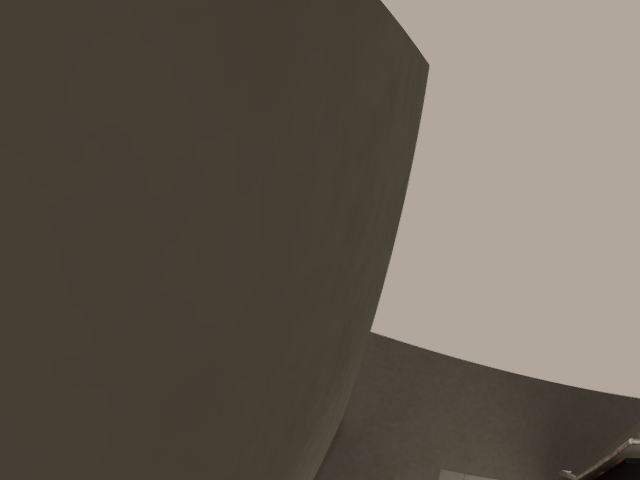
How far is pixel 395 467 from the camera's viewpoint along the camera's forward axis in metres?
1.683

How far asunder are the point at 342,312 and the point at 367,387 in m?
2.138

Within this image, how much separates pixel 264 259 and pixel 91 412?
0.392 feet

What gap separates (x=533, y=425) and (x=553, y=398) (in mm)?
454

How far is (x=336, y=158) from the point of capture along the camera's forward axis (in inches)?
9.46

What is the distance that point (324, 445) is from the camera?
124.5cm

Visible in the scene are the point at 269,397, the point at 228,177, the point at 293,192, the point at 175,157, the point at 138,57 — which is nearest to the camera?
the point at 138,57

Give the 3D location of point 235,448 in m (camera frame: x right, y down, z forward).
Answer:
(-0.068, 0.169, 0.203)

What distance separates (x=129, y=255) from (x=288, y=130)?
104 mm

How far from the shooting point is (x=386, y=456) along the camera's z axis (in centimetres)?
176.1

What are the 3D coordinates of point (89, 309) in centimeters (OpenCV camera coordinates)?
(-6.7, 2.0, 7.0)

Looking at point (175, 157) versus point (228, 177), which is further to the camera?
point (228, 177)

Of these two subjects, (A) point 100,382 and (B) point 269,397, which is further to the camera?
(B) point 269,397

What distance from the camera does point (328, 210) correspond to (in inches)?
10.20

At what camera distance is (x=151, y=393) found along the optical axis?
0.102 meters

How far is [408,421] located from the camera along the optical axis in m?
2.015

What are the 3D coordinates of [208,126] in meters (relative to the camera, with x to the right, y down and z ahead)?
(-0.039, -0.040, 0.099)

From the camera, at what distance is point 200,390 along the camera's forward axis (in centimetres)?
13.8

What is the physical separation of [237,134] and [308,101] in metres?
0.067

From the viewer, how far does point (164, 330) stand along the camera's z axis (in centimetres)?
10.4

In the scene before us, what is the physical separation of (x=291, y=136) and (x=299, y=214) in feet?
0.190

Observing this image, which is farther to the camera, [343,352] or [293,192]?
[343,352]

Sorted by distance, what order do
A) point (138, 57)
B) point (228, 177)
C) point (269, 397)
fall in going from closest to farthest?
point (138, 57), point (228, 177), point (269, 397)
